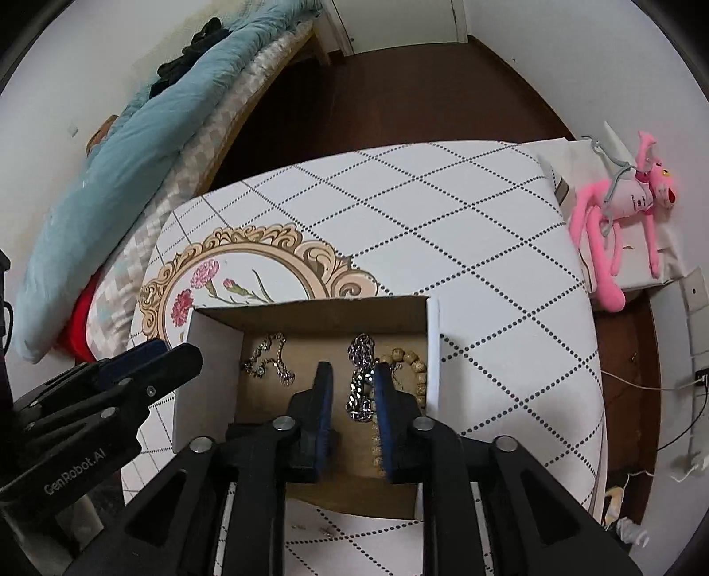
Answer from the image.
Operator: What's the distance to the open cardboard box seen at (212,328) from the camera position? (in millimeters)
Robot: It's 206 mm away.
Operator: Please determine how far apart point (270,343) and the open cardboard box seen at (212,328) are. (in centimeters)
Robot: The distance is about 5.3 cm.
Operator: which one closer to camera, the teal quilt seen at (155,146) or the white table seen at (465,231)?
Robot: The white table.
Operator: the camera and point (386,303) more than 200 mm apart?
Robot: nope
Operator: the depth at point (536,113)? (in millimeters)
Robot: Point (536,113) sits about 777 mm away.
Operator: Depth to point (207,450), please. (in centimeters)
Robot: Looks like 6.4 cm.
